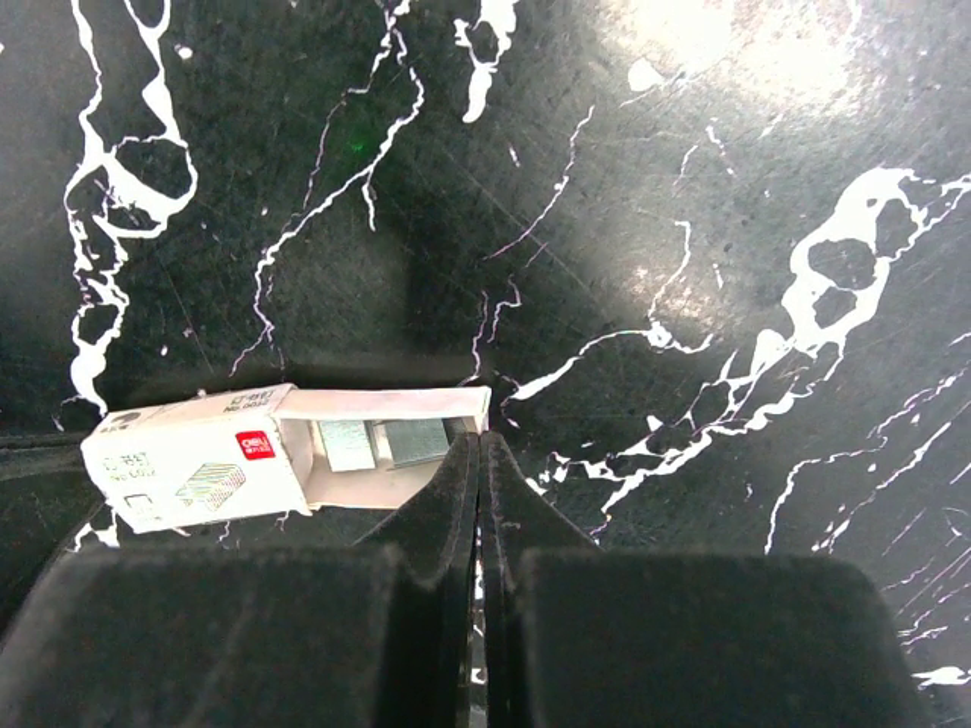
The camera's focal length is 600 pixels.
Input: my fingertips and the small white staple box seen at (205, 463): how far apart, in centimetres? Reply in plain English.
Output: 6.9 centimeters from the fingertips.
